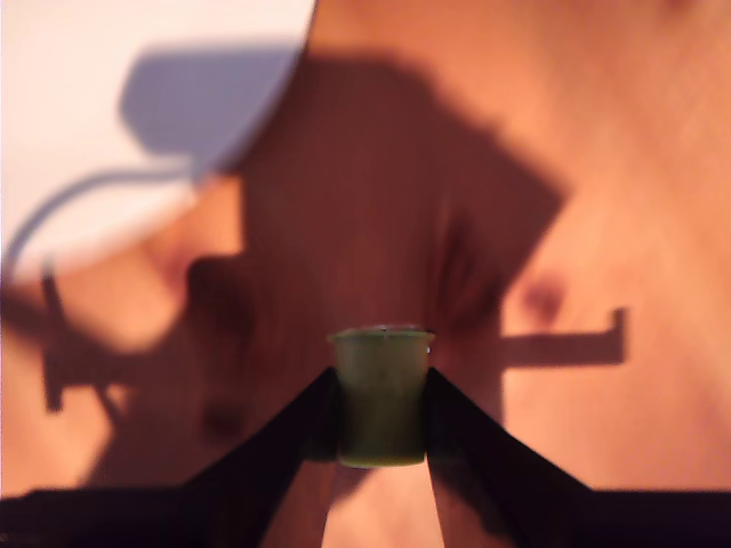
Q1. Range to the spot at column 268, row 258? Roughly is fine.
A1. 17 centimetres.

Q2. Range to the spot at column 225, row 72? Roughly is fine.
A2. 15 centimetres.

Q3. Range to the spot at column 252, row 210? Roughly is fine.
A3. 16 centimetres.

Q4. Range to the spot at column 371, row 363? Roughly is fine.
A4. 12 centimetres.

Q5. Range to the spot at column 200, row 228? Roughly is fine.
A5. 16 centimetres.

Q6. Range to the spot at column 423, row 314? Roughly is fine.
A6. 17 centimetres.

